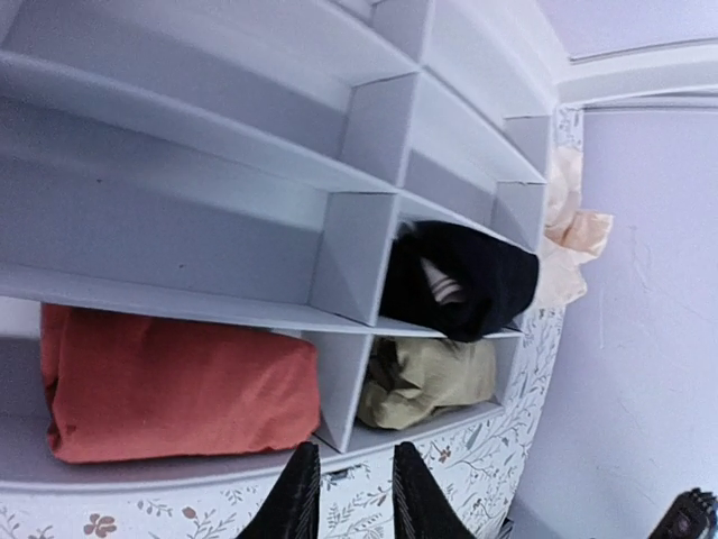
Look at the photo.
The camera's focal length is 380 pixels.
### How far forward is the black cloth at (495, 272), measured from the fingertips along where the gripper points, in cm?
10.3 centimetres.

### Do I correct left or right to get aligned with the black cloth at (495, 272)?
Right.

